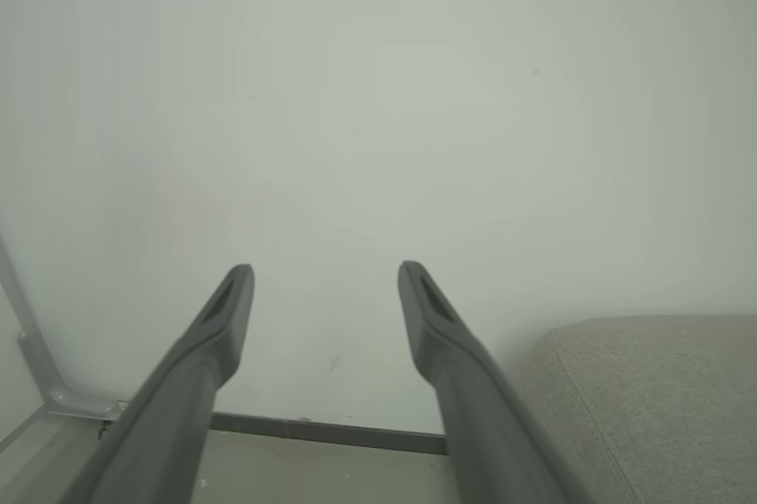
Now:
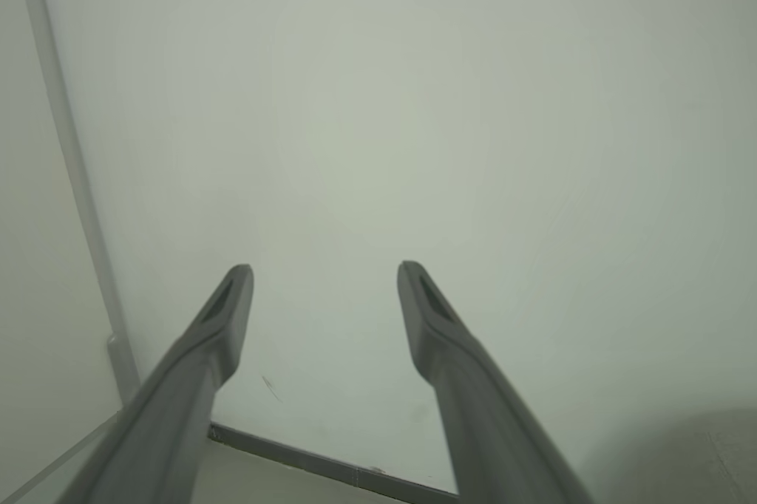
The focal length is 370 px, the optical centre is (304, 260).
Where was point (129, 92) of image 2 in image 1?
[5, 67]
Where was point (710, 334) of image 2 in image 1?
[554, 263]
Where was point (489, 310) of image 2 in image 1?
[381, 262]
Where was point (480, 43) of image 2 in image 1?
[349, 15]
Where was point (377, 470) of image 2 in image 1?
[304, 419]
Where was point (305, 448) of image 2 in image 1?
[237, 411]
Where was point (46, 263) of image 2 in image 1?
out of view
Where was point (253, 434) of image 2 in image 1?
hidden
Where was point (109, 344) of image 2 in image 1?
[20, 340]
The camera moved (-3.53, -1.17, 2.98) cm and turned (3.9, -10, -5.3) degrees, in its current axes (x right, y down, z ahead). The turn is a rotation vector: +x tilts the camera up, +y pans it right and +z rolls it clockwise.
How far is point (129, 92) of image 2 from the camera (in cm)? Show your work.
Match in image 1: (5, 67)
Lens distortion: too large to triangulate
Depth by eye ≈ 57.1 cm
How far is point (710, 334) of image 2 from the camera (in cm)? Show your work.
Match in image 1: (554, 263)
Lens distortion: too large to triangulate
Depth by eye ≈ 34.9 cm
